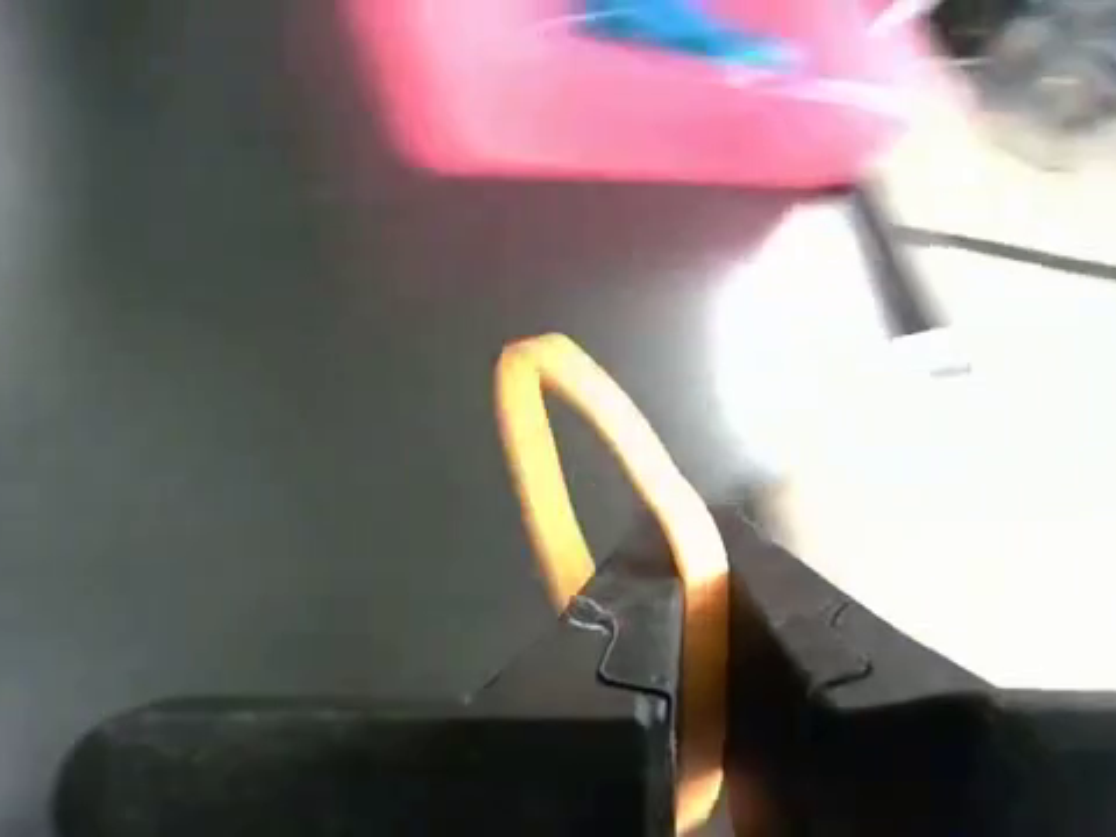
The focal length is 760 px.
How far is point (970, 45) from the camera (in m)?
2.743
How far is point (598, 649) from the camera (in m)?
0.065
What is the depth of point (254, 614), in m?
0.185
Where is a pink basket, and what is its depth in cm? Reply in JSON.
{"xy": [517, 101], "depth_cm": 26.1}
